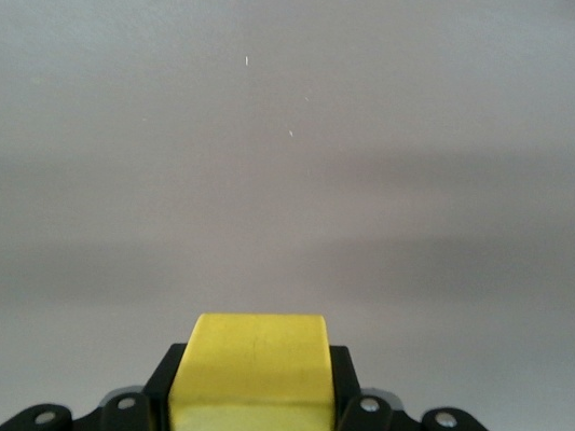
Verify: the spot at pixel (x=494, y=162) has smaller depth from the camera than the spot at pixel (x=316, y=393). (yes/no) No.
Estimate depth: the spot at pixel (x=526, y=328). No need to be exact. ~412 mm.
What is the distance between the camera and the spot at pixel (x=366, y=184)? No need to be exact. ~366 mm.
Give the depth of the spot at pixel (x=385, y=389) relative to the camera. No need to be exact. ~437 mm.
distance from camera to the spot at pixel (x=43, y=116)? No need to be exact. ~349 mm.
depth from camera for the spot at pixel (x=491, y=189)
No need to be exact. ~366 mm.
